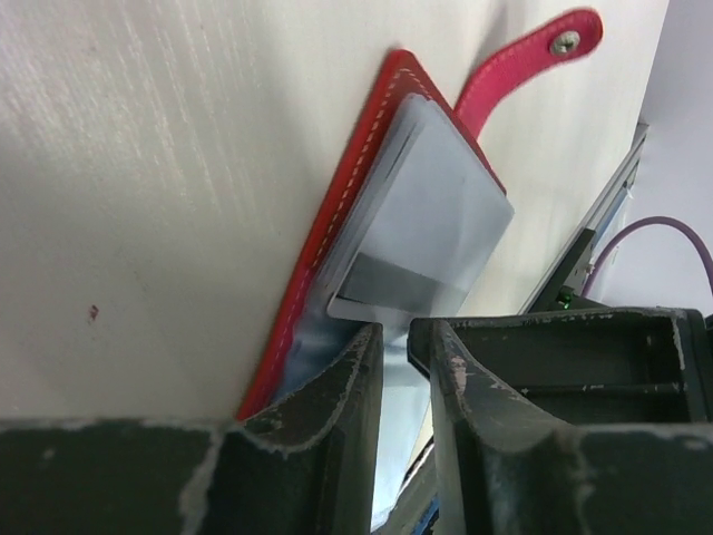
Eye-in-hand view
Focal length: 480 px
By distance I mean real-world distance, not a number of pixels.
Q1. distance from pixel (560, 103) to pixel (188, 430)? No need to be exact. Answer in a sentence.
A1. The distance from pixel (560, 103) to pixel (188, 430) is 25 centimeters.

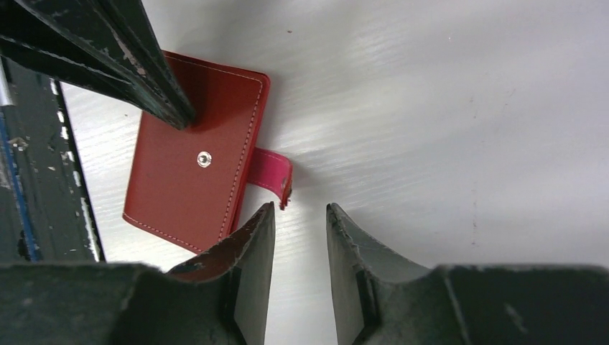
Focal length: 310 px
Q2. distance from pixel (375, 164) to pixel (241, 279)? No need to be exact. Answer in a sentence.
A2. The distance from pixel (375, 164) to pixel (241, 279) is 11 centimeters.

